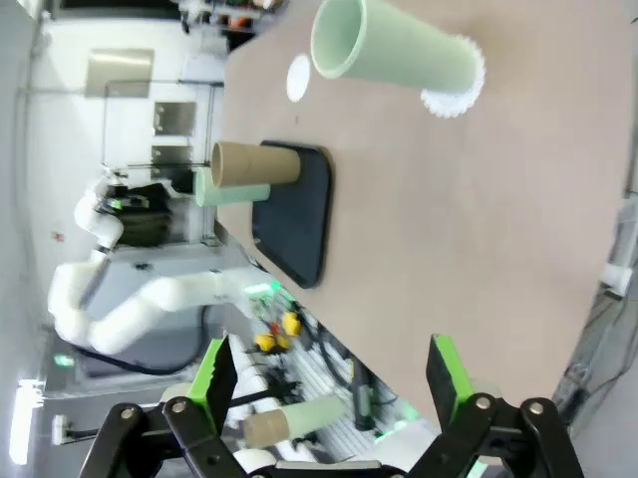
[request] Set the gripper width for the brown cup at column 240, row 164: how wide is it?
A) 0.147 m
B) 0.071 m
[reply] B
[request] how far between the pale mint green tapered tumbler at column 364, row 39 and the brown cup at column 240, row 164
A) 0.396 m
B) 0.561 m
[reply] A
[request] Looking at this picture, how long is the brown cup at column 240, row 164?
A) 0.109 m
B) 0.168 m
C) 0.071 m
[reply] B
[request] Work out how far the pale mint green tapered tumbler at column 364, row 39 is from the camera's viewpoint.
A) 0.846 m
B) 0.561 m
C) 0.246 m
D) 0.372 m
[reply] C
